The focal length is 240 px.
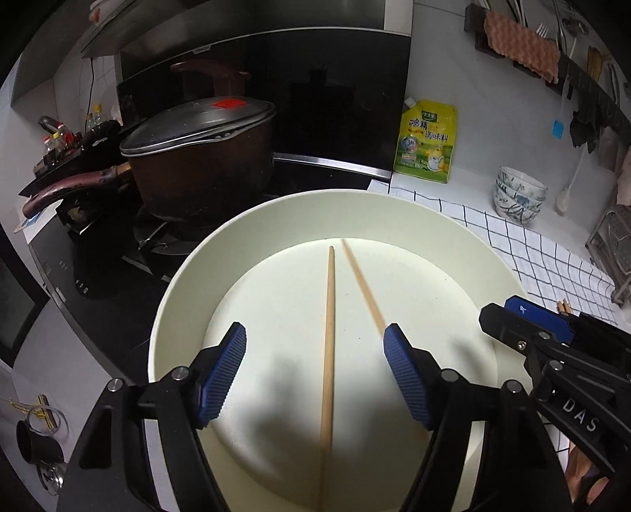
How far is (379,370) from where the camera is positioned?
0.169 meters

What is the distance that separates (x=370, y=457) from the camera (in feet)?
0.399

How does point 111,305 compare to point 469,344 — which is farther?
point 111,305

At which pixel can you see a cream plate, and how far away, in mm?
[185,299], 157 mm

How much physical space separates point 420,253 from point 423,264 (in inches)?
0.49

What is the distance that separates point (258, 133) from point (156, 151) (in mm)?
102

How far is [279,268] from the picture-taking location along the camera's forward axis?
0.772 ft

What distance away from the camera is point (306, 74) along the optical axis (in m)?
0.353

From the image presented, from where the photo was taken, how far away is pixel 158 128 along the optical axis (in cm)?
16.9

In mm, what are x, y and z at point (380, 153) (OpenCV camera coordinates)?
(127, -217, 427)

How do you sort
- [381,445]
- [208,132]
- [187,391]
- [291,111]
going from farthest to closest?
[291,111], [208,132], [381,445], [187,391]

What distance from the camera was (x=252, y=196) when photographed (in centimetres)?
25.6

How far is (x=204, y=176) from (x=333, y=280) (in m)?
0.158

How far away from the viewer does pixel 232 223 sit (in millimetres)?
195

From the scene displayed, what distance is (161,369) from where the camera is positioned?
0.111m

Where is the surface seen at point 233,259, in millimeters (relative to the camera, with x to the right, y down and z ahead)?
(-74, -5, 209)

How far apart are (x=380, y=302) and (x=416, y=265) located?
0.222 ft

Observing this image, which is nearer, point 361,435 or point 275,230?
point 361,435
